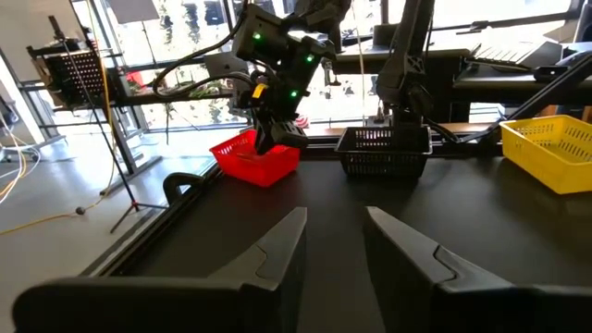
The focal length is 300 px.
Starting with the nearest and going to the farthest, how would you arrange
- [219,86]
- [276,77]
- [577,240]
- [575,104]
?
[577,240] < [276,77] < [575,104] < [219,86]

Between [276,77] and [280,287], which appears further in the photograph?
[276,77]

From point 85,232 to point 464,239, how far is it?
242.1 cm

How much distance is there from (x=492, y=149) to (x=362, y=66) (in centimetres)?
51.4

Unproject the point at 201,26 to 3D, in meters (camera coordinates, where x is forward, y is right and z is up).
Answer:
(3.110, -1.019, 1.496)

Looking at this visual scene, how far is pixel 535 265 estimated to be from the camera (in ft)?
1.020

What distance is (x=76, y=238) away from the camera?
2018 mm

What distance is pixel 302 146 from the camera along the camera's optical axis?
0.461 metres

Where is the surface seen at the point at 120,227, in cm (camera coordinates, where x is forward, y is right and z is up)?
(205.8, -123.3, -40.0)

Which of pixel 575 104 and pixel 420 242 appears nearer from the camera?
pixel 420 242

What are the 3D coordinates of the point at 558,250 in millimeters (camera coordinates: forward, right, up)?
(324, 284, -89)

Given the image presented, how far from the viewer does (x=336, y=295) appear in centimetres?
31.1

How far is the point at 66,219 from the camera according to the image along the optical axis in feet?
7.392

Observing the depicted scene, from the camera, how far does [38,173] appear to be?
319.7cm

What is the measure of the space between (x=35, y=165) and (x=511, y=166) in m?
4.503

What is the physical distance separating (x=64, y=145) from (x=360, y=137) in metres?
4.136

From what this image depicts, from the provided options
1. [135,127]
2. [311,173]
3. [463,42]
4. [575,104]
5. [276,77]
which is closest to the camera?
[276,77]

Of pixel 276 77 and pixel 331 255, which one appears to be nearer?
pixel 331 255

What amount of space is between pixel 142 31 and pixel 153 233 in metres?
3.460

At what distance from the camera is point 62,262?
179.9 centimetres

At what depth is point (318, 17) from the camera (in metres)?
0.418

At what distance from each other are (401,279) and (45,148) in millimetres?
4582

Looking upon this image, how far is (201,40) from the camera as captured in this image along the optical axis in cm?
315.9
